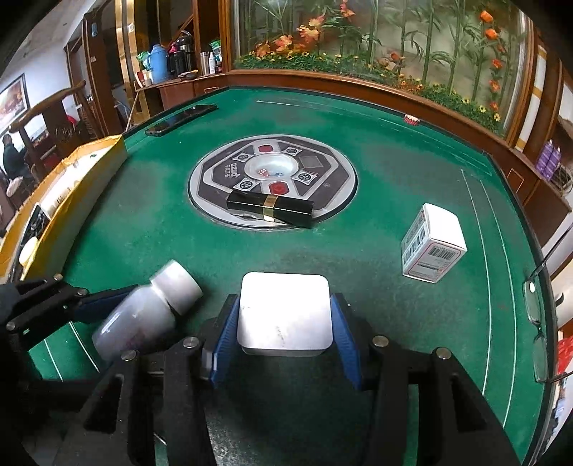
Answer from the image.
Pixel 367,91 is farther from the camera than pixel 98,209 by 26.2 inches.
Pixel 396,134 is farther from the camera than pixel 219,244 by 6.4 inches.
Pixel 351,119 is farther from the camera than pixel 340,400 by 10.6 inches.
From the viewpoint of this photo, pixel 445,181 is 9.6 inches away.
The real-world distance between pixel 445,181 and pixel 396,134 is approximately 5.7 inches.
